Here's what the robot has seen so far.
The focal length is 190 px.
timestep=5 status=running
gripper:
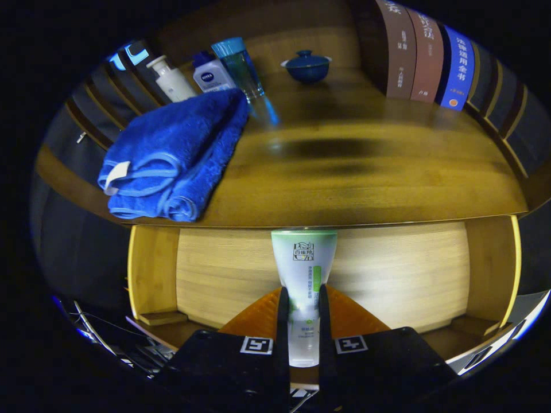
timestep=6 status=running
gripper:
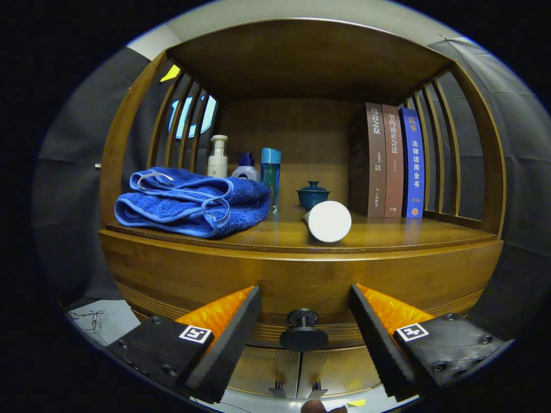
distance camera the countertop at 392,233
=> Looks like 18.2 cm.
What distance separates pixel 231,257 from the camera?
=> Around 13.7 cm.
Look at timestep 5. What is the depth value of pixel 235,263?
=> I'd estimate 26.9 cm.
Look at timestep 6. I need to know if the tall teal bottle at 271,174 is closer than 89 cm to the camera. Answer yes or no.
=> yes
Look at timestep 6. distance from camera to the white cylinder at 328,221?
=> Roughly 14.7 cm.
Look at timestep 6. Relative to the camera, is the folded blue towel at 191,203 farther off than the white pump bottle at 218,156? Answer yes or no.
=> no
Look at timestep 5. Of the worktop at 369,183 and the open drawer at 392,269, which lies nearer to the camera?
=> Looks like the worktop.
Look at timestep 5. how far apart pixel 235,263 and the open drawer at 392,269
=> It's about 22.7 cm.
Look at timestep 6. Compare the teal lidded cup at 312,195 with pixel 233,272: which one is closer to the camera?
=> Should be pixel 233,272.
